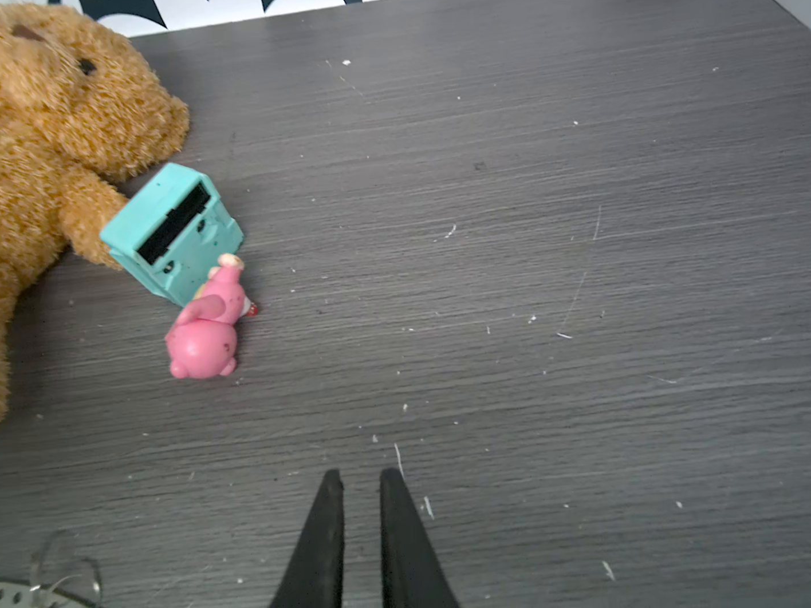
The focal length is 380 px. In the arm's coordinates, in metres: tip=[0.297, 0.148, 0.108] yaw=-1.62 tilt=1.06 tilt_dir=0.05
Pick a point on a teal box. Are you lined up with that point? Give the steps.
Teal box: pixel (170, 225)
Going straight down, the gripper lands at: (395, 512)
Offset right in the picture ≈ -0.116 m
Offset up in the picture ≈ 0.130 m
Picture right, in the arm's axes = (cos(yaw), sin(yaw)) = (cos(-1.62), sin(-1.62)) = (-0.049, -0.999)
Picture up, in the arm's axes = (-sin(yaw), cos(yaw)) = (0.999, -0.049)
Move = offset right × picture right + offset up × picture up = -0.116 × (-0.049, -0.999) + 0.130 × (0.999, -0.049) = (0.136, 0.110) m
Goal = tip + move = (0.297, 0.148) + (0.136, 0.110) = (0.433, 0.258) m
Distance to move = √(0.136² + 0.110²) = 0.175 m
Lined up (within 0.02 m)? 0.175 ≥ 0.02, so no
